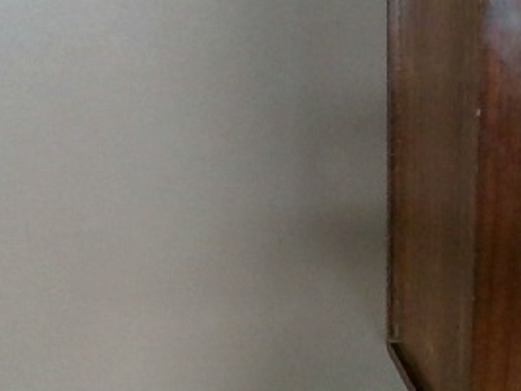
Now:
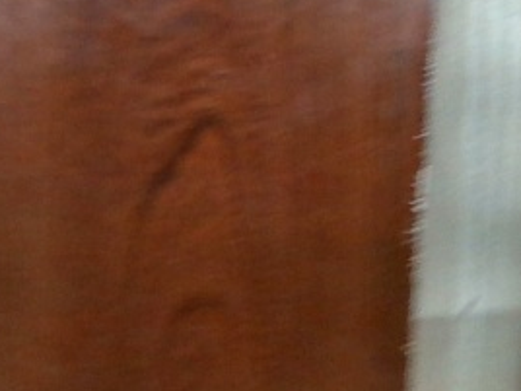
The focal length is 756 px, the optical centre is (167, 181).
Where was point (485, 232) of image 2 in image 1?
out of view
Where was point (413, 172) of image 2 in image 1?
out of view
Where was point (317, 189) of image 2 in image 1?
out of view
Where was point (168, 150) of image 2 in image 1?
out of view
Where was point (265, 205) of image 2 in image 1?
out of view
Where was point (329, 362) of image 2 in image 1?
out of view
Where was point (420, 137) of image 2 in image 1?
out of view
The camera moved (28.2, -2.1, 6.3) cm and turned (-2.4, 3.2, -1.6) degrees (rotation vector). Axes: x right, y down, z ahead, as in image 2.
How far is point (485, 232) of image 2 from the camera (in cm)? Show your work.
Same point in image 1: out of view, so can't triangulate
Depth ≈ 44.6 cm
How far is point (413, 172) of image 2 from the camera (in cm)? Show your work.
Same point in image 1: out of view, so can't triangulate
Depth ≈ 34.7 cm
